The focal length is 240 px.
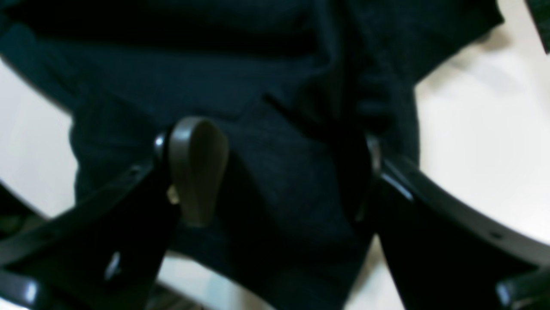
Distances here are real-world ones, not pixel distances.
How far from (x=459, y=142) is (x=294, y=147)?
0.08m

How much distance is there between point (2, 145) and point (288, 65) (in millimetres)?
219

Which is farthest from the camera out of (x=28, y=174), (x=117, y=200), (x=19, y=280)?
(x=28, y=174)

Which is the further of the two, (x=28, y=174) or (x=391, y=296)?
(x=28, y=174)

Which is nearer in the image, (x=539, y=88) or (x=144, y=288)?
(x=144, y=288)

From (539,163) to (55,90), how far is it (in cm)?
26.0

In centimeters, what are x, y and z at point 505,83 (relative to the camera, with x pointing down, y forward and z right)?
(-3.4, 10.9, 10.8)

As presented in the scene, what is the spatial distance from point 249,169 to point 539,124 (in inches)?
5.18

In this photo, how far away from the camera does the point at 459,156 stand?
0.361 ft

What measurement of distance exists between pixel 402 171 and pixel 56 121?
0.695ft

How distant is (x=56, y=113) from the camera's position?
15.9 cm

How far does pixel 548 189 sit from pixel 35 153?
0.29 metres

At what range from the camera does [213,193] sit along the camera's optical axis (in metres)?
0.09

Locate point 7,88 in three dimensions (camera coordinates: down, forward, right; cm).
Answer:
(-5.2, 17.8, -20.7)

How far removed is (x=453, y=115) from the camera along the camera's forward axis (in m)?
0.11

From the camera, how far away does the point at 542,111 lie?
0.10 meters

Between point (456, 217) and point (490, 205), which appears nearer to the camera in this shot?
point (456, 217)

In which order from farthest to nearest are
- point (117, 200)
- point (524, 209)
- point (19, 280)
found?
point (524, 209) → point (117, 200) → point (19, 280)

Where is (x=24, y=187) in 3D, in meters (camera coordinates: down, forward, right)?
(0.022, 0.160, -0.174)

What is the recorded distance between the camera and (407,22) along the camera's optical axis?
0.332ft

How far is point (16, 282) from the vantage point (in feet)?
0.13

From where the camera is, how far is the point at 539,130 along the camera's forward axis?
103 mm

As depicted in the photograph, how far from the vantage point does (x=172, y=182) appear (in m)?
0.08
